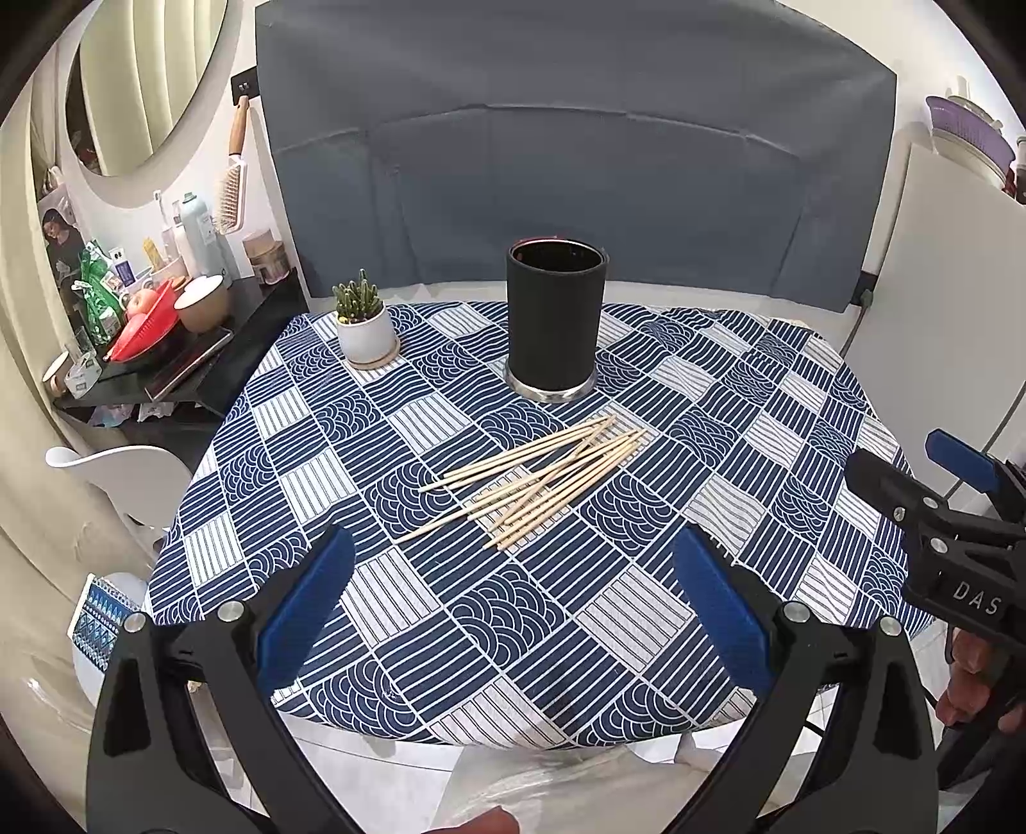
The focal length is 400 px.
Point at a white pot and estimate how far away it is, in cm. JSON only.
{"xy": [363, 327], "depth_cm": 46.6}
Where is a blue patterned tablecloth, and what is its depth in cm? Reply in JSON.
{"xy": [448, 609], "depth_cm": 29.4}
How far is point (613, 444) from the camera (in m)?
0.411
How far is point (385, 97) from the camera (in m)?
0.428
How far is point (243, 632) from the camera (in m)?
0.059
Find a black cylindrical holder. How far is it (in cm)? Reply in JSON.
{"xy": [554, 324], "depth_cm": 39.6}
